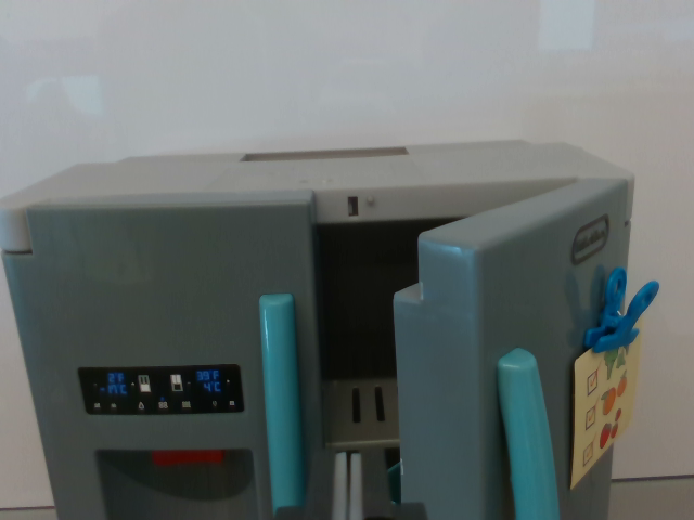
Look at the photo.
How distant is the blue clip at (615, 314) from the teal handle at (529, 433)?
10.6 centimetres
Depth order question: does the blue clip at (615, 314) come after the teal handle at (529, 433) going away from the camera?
yes
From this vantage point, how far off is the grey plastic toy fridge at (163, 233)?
32.9 centimetres
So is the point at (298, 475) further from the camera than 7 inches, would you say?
yes
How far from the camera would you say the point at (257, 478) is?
36.6 centimetres
